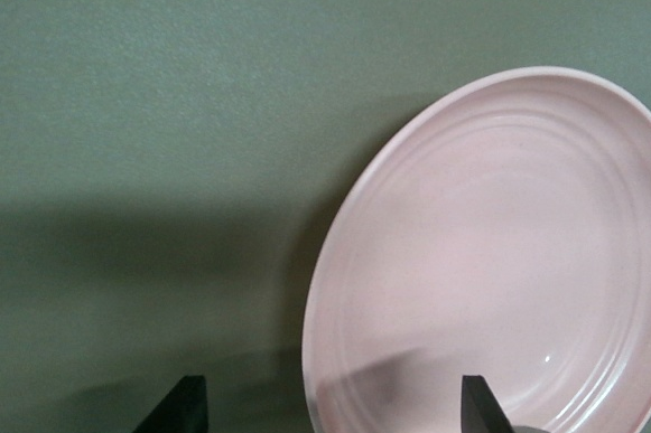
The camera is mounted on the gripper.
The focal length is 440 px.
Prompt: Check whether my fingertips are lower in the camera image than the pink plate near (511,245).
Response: Yes.

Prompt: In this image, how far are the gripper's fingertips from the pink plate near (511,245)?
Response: It measures 9.5 centimetres.

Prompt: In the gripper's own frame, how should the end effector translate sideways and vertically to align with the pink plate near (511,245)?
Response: Shift 7.6 centimetres right and 4.9 centimetres up.

